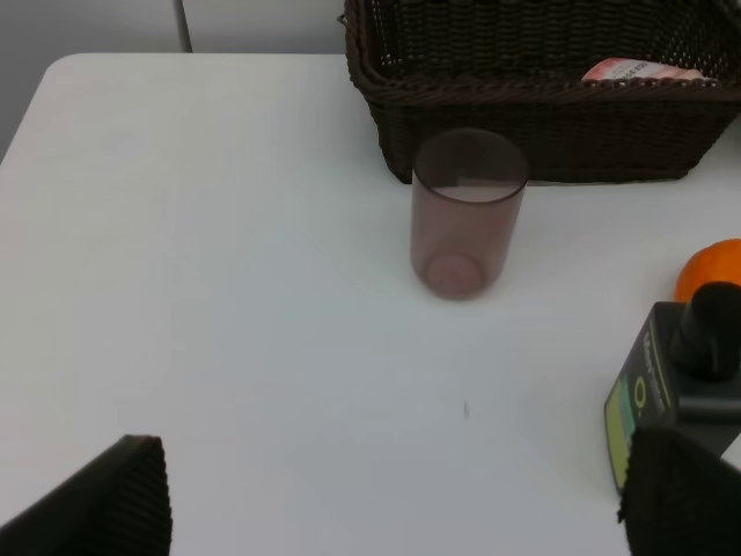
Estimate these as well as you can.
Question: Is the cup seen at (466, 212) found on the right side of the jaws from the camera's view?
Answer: Yes

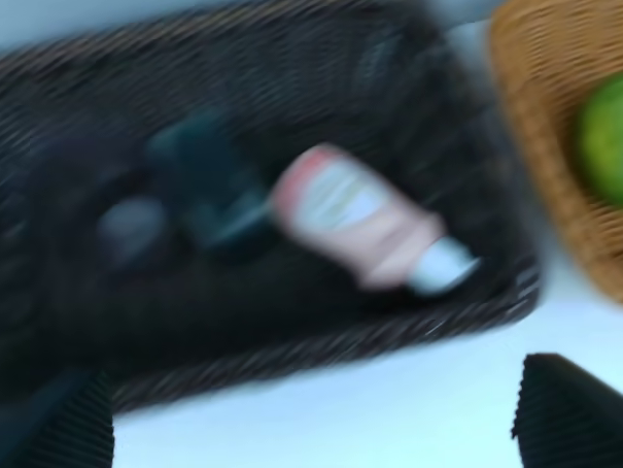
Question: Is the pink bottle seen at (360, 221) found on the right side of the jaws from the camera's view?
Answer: Yes

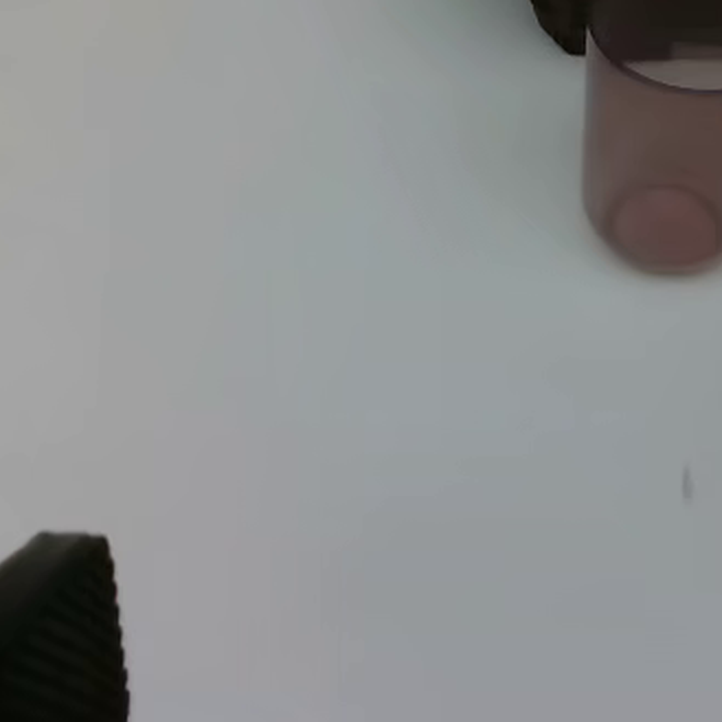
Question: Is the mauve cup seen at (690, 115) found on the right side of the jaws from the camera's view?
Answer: Yes

